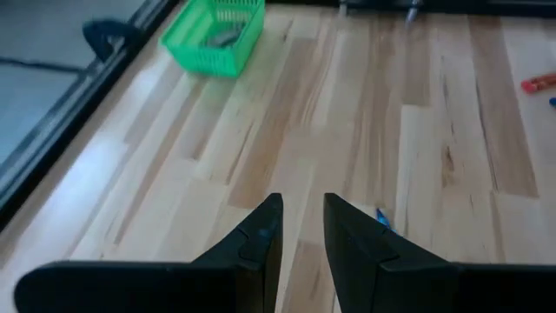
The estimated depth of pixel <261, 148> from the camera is 34 centimeters.
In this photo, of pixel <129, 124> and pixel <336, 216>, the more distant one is pixel <129, 124>.
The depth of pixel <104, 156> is 35 centimeters.
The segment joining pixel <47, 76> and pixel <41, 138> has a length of 206 centimeters.
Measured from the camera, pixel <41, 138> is 36 centimeters away.
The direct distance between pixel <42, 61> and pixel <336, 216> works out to 266 centimeters.
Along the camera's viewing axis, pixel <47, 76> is 189 centimeters out.
